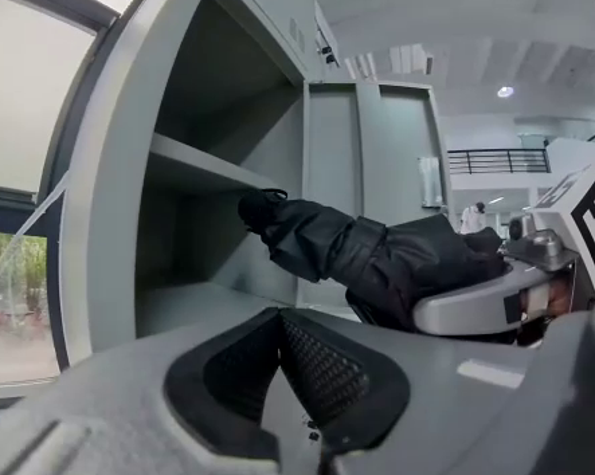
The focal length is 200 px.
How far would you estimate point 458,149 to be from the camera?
14.175ft

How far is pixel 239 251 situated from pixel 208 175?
197 mm

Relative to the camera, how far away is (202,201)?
1.550 ft

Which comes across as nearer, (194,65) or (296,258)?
(296,258)

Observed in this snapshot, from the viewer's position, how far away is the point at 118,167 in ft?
0.298

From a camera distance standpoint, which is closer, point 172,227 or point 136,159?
point 136,159

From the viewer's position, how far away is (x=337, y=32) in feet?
4.009

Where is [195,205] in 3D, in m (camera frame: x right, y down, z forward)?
(-0.267, -0.079, 0.486)

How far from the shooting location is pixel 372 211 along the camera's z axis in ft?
1.034

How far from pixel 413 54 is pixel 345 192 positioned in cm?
514.4

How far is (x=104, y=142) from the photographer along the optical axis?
80 millimetres

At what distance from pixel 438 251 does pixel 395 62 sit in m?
5.412

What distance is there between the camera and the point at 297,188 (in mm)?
353

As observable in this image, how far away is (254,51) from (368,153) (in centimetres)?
26.3

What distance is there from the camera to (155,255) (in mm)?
470

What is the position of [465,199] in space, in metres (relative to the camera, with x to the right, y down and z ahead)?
(4.538, -0.892, 4.636)

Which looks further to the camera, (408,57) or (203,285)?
(408,57)
